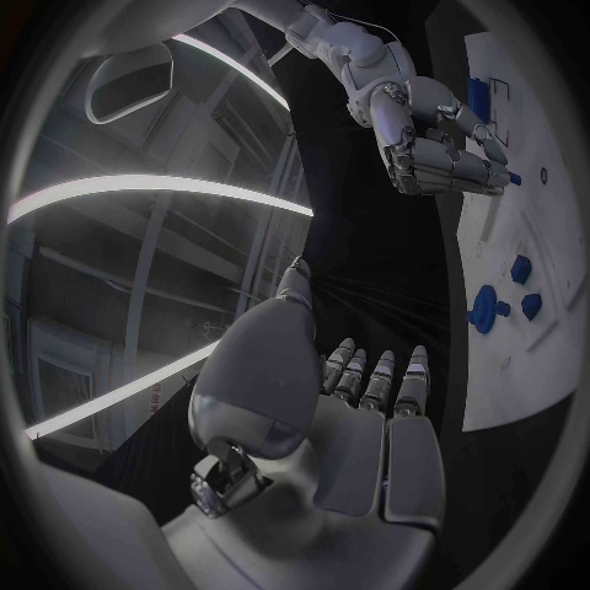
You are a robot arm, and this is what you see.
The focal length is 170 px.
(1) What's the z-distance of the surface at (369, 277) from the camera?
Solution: Roughly 1.22m
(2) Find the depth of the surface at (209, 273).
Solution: Roughly 2.34m
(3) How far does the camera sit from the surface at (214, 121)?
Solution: Roughly 1.94m
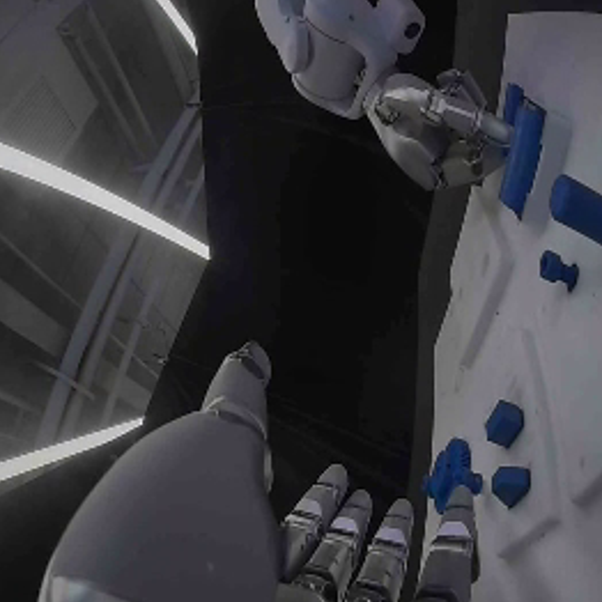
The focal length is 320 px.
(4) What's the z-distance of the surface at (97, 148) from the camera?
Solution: Roughly 2.46m
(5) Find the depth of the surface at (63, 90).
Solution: Roughly 2.05m
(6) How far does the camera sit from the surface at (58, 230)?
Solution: Roughly 2.07m
